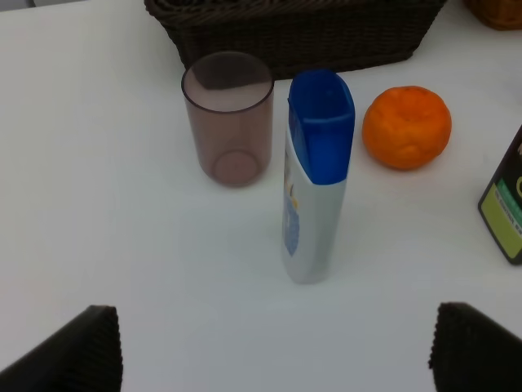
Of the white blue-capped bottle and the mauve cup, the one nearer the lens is the white blue-capped bottle.
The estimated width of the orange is 72 mm.
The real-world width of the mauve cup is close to 64 mm.
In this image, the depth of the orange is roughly 409 mm.
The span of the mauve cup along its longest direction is 110 mm.
